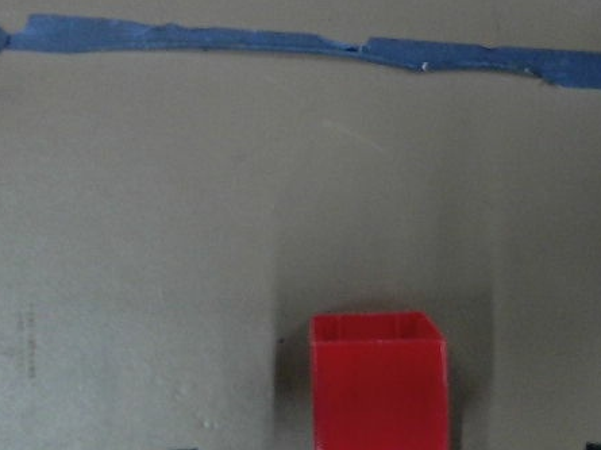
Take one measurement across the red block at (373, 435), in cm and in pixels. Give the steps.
Real size ≈ 3.0 cm
Opposite edges: (315, 438), (447, 433)
Apparent size = sqrt((447 - 315)^2 + (438 - 433)^2) = 132 px
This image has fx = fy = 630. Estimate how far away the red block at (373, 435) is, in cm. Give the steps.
Depth = focal length * real size / apparent size = 630 * 3.0 / 132 = 14.3 cm
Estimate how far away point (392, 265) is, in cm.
17.5
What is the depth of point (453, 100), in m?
0.172
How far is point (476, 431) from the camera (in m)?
0.179
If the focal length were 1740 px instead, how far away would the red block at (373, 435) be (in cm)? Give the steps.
Depth = focal length * real size / apparent size = 1740 * 3.0 / 132 = 39.5 cm
